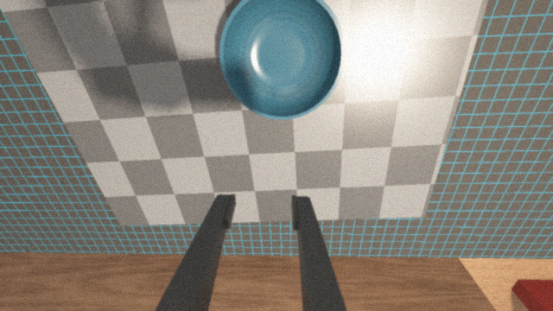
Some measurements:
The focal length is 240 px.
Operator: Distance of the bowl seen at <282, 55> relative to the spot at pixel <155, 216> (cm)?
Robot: 28.3
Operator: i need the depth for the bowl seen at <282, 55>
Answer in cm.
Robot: 22.7
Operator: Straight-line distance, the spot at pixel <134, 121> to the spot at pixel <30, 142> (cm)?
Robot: 14.6
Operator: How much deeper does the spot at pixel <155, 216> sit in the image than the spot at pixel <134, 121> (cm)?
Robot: 7.2
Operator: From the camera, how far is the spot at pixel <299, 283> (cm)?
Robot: 55.9
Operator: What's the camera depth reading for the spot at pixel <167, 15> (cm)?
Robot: 21.9
